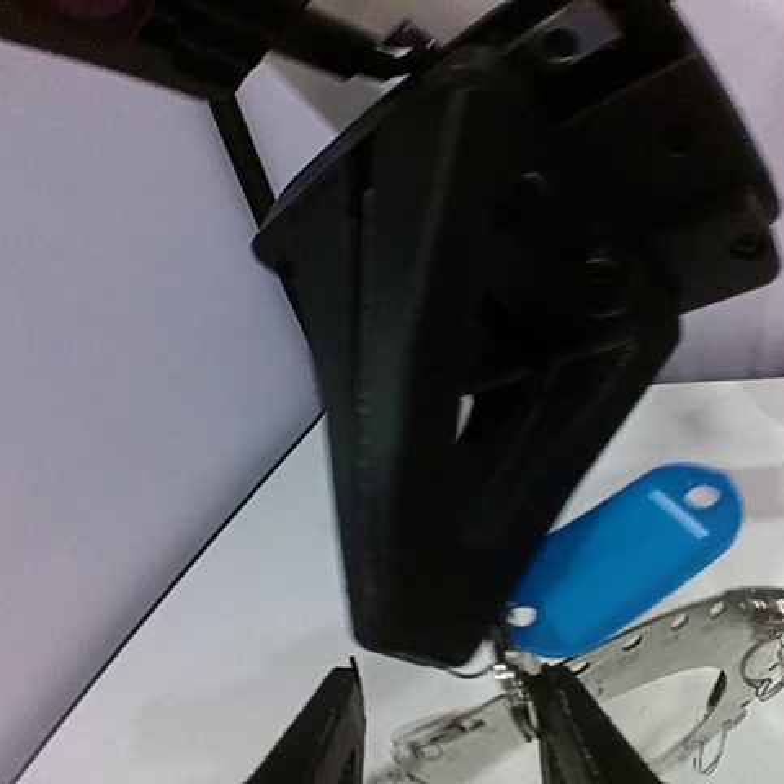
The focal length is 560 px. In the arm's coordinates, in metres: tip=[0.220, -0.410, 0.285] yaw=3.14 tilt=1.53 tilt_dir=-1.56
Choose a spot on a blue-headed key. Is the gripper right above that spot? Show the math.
Blue-headed key: pixel (614, 562)
Spot straight below the gripper: (442, 690)
Offset right in the picture ≈ 0.035 m
Offset up in the picture ≈ 0.003 m
Picture right, in the arm's axes = (cos(yaw), sin(yaw)) = (cos(3.14), sin(3.14)) = (-1.000, 0.002)
Picture up, in the arm's axes = (-sin(yaw), cos(yaw)) = (-0.002, -1.000)
Move = offset right · picture right + offset up · picture up = 0.035 · (-1.000, 0.002) + 0.003 · (-0.002, -1.000) = (-0.035, -0.003) m
Target = tip + move = (0.220, -0.410) + (-0.035, -0.003) = (0.185, -0.413) m
Distance to move = √((-0.035)² + (-0.003)²) = 0.035 m
Lined up (within 0.02 m)? 0.035 ≥ 0.02, so no
